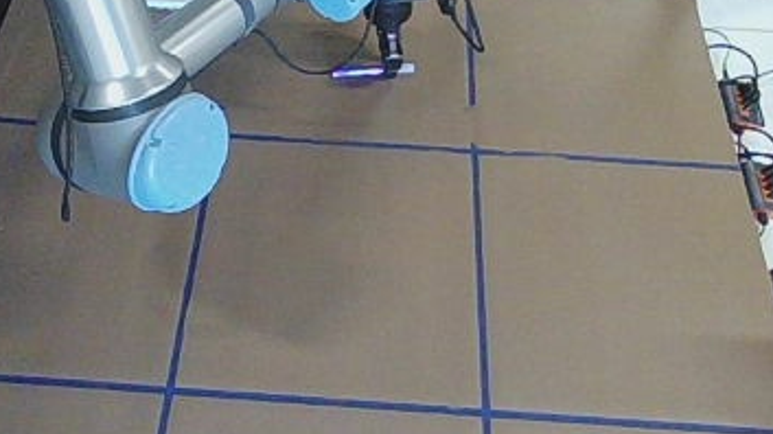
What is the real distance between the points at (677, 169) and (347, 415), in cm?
62.7
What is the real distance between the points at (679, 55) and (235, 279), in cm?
82.6
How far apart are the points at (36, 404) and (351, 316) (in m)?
0.414
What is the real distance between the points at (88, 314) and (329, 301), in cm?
32.3
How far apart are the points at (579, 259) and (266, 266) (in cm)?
43.7
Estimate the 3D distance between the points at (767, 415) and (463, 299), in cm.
39.5
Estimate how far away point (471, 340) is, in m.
1.061
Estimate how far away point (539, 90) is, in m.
1.307
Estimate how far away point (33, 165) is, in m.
1.222
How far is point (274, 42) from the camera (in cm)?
135.5
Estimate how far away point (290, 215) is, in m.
1.167
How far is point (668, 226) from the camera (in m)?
1.162
